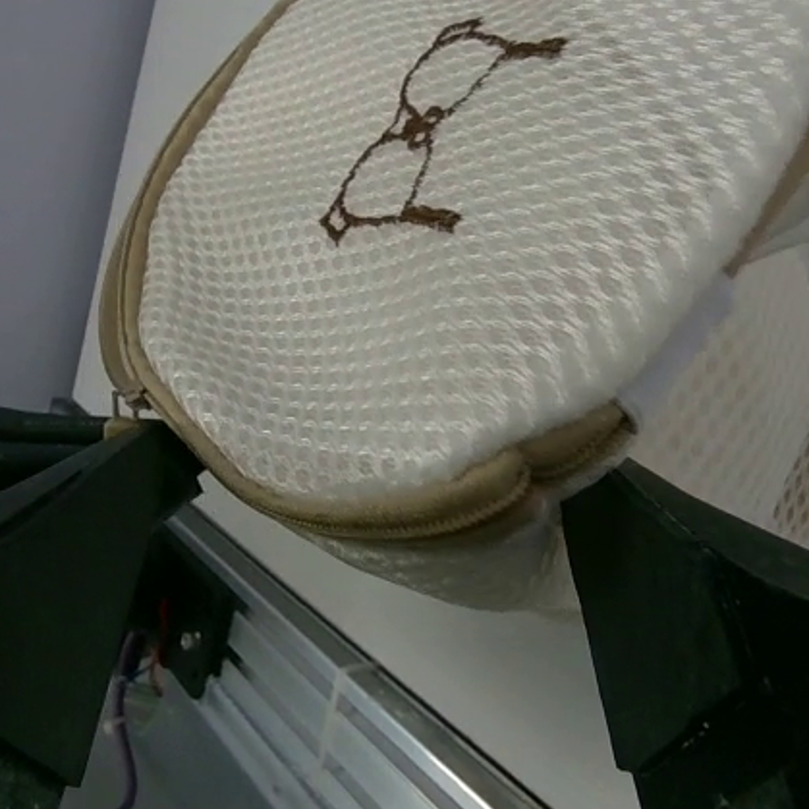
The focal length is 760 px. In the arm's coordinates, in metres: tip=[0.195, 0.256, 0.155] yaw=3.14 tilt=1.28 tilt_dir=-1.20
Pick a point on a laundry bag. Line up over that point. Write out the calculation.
Laundry bag: at (489, 232)
Going straight down, the gripper lands at: (355, 449)
Offset right in the picture ~ 0.045 m
Offset up in the picture ~ 0.028 m
Picture right, in the arm's axes = (cos(yaw), sin(yaw)) = (cos(3.14), sin(3.14)) = (-1.000, 0.002)
Picture up, in the arm's axes = (-sin(yaw), cos(yaw)) = (-0.002, -1.000)
Move = offset right * picture right + offset up * picture up = 0.045 * (-1.000, 0.002) + 0.028 * (-0.002, -1.000) = (-0.045, -0.028) m
Goal = tip + move = (0.195, 0.256) + (-0.045, -0.028) = (0.150, 0.228) m
Length of the move = sqrt((-0.045)**2 + (-0.028)**2) = 0.053 m
Lined up before the move (within 0.02 m)? 0.053 >= 0.02, so no
